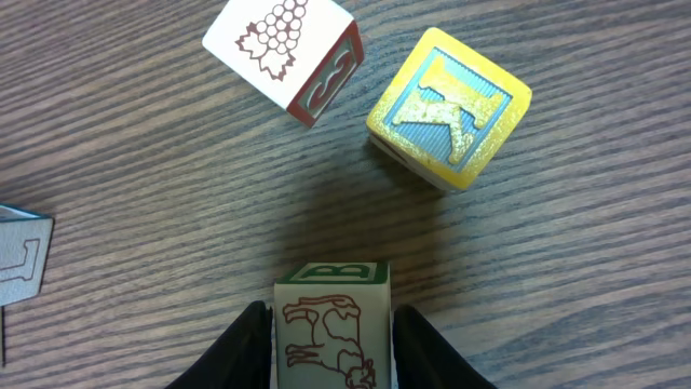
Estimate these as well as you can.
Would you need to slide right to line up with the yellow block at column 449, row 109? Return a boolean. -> true
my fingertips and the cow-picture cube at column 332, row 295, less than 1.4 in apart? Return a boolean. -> true
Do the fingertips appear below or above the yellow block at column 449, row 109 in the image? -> below
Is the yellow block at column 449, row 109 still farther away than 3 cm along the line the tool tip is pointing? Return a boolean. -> false
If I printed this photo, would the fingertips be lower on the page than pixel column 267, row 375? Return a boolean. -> false
